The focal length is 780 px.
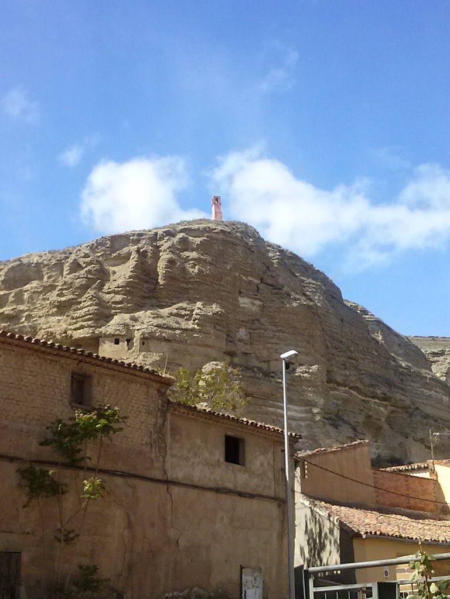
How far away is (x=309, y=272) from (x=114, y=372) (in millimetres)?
41997

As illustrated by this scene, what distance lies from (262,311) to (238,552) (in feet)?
105

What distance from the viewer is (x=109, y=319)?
45875 mm

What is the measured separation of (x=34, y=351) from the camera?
1605 centimetres

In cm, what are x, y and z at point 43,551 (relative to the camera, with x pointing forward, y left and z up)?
(1508, 351, -490)

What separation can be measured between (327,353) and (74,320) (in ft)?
56.4

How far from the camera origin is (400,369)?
59094 millimetres

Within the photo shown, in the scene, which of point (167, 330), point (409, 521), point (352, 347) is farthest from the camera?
point (352, 347)

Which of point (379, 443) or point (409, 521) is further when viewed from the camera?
point (379, 443)

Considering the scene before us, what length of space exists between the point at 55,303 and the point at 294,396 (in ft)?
51.2

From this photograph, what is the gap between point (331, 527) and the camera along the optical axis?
21016 millimetres

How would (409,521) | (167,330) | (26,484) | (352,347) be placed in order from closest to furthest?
(26,484)
(409,521)
(167,330)
(352,347)

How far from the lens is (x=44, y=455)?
51.5ft

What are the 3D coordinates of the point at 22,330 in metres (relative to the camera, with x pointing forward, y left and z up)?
(46.91, 12.21, -1.89)

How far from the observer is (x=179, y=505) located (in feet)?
58.3

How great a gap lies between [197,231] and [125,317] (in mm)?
9528

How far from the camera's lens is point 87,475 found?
52.9 ft

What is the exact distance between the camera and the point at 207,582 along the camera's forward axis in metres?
17.8

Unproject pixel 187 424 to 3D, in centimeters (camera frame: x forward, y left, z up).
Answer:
(1875, 90, -303)

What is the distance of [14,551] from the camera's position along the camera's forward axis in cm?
1459

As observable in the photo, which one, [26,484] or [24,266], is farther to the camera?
[24,266]

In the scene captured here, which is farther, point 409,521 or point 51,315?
point 51,315

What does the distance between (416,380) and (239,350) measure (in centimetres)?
1873
